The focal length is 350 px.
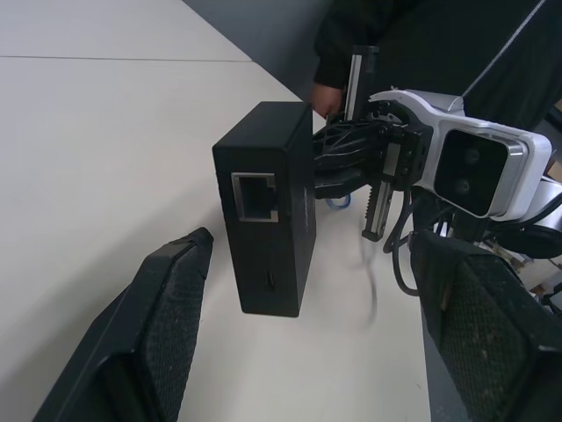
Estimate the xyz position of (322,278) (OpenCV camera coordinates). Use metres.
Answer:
(0.036, 0.056, 0.297)

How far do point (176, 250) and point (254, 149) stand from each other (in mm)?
33

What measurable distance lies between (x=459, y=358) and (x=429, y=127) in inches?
5.65

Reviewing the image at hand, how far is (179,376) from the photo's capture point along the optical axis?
0.073 m

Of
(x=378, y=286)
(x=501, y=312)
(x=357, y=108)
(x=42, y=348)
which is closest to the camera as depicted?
(x=501, y=312)

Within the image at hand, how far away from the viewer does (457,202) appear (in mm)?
180

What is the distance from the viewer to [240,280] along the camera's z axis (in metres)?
0.112

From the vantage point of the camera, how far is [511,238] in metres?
0.292

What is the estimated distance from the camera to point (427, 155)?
192 millimetres

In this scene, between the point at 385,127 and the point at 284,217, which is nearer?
the point at 284,217

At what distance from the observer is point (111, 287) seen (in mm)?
185

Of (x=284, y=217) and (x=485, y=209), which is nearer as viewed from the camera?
(x=284, y=217)

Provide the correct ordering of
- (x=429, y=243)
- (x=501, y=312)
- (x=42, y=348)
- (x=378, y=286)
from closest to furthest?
(x=501, y=312)
(x=429, y=243)
(x=42, y=348)
(x=378, y=286)

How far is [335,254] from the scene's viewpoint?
0.335 meters

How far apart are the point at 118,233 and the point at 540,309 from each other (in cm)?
20.9

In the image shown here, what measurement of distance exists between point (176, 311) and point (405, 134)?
0.153 meters

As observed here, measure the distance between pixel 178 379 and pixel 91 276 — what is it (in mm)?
136

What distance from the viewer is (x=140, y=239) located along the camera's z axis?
8.52 inches

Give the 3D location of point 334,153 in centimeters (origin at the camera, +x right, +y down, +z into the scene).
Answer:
(2.6, -2.9, 17.2)

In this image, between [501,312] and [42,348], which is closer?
[501,312]

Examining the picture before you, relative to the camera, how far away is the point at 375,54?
0.203 m

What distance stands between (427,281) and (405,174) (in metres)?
0.110

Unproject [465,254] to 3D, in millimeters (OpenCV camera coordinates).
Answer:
(41, 9, 77)
